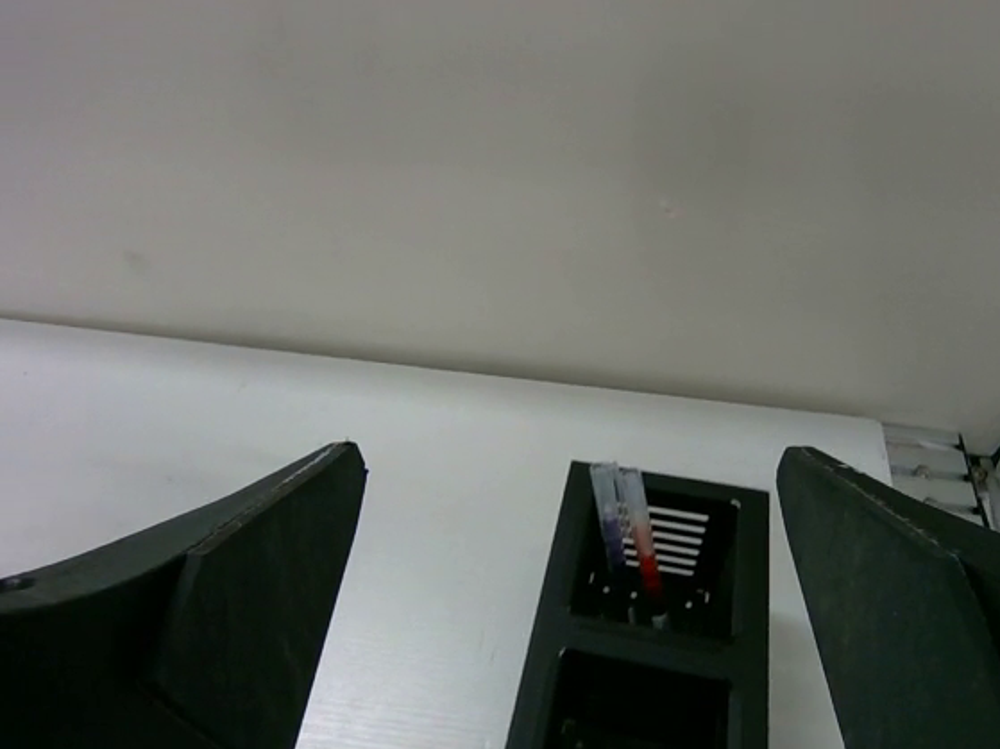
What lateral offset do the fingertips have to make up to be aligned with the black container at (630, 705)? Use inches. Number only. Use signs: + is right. 1.2
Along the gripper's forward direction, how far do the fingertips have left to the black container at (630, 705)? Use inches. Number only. 0.7
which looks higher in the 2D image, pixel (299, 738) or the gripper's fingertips the gripper's fingertips
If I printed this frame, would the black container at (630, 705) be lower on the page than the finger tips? yes
